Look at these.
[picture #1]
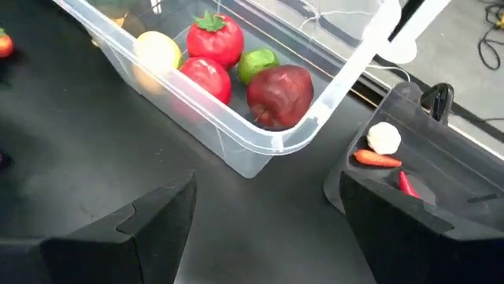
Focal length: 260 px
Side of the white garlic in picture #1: right.
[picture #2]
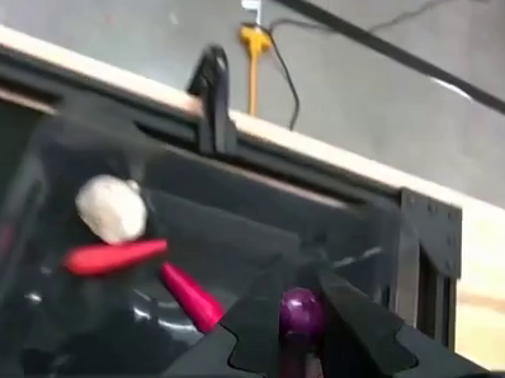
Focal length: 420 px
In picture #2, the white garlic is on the left.
